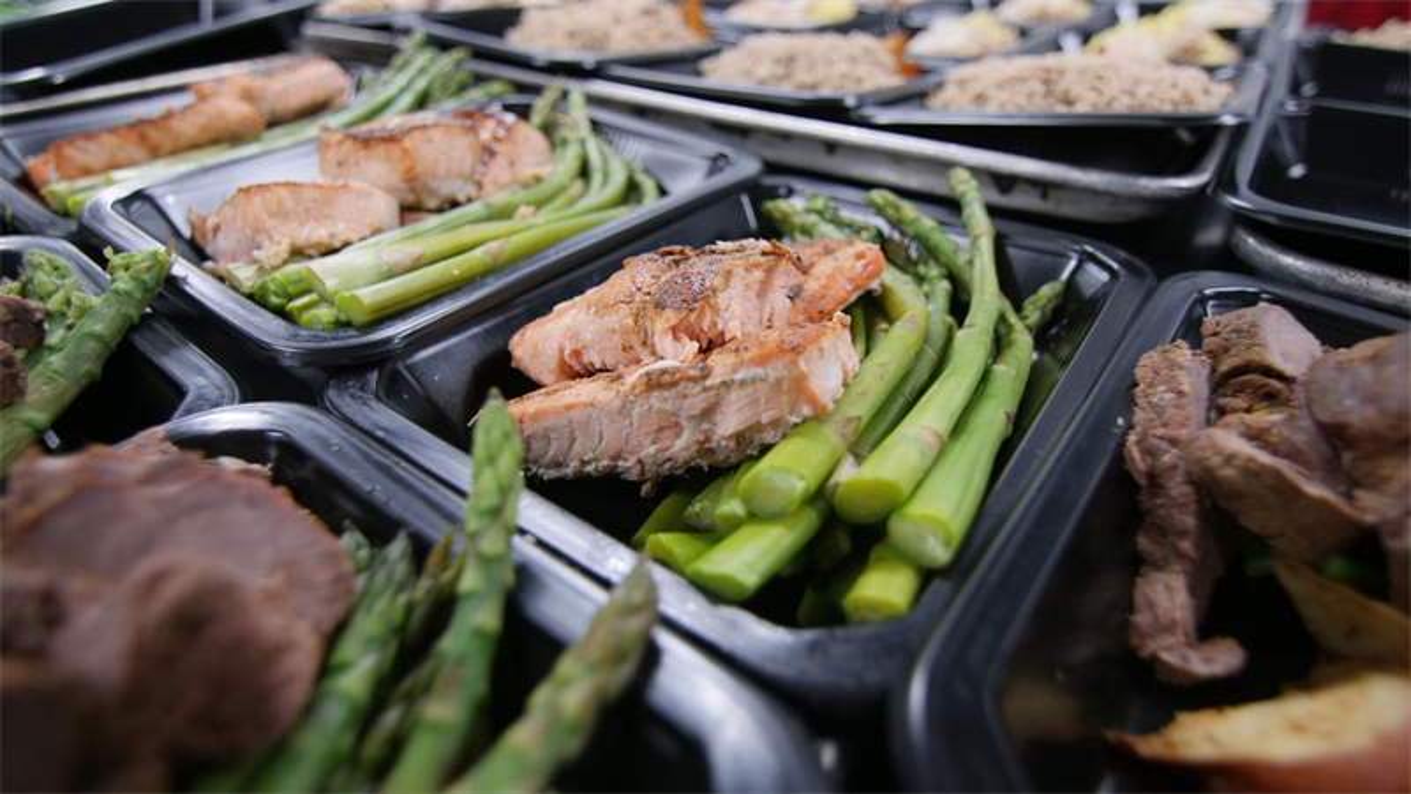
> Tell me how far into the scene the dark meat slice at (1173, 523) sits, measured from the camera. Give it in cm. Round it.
It's roughly 19 cm from the lens.
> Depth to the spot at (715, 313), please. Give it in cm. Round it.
Looks like 24 cm.
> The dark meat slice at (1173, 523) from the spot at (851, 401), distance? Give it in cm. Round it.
It's about 8 cm.
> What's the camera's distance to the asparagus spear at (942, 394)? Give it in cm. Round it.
Estimated at 22 cm.
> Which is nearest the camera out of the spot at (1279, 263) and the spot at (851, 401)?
The spot at (851, 401) is nearer the lens.
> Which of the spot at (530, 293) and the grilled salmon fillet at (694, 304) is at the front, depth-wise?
The grilled salmon fillet at (694, 304), I think.
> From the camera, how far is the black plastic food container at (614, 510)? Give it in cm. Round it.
Estimated at 25 cm.
